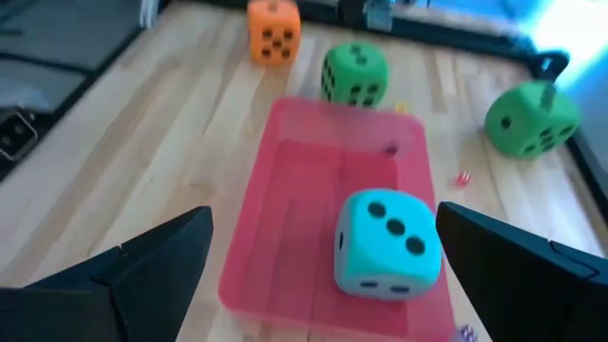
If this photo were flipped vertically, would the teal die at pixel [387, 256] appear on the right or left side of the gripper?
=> right
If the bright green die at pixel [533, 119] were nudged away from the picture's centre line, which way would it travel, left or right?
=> right
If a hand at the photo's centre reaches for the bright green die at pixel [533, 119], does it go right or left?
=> right
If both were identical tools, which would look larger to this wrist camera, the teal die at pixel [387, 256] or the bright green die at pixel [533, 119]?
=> the teal die
